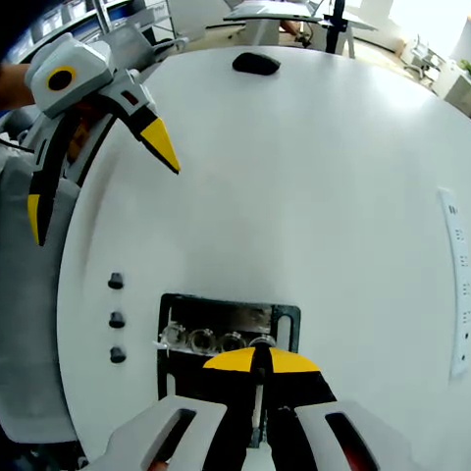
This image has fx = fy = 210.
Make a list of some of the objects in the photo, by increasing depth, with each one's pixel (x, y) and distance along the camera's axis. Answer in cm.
small black cap: [117, 354], 16.7 cm
small black cap: [116, 321], 17.5 cm
small black cap: [116, 281], 18.6 cm

